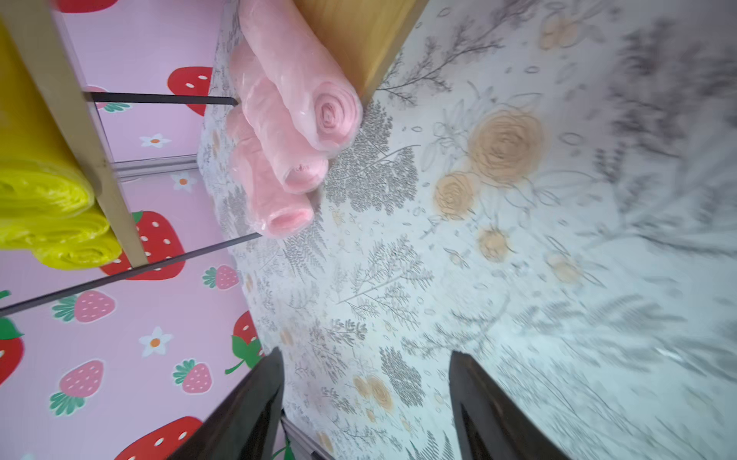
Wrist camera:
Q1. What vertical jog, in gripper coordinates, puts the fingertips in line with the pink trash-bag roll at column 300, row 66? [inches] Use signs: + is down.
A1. -3.9

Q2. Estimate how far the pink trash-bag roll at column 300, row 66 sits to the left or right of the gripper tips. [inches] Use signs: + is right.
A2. -1.8

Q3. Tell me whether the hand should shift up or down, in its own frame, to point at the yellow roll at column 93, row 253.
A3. down

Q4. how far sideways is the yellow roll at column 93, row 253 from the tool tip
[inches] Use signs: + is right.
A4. -8.8

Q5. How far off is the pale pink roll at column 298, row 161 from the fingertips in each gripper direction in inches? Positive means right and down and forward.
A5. (-2.3, -1.3, 6.3)

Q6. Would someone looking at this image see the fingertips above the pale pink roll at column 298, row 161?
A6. no

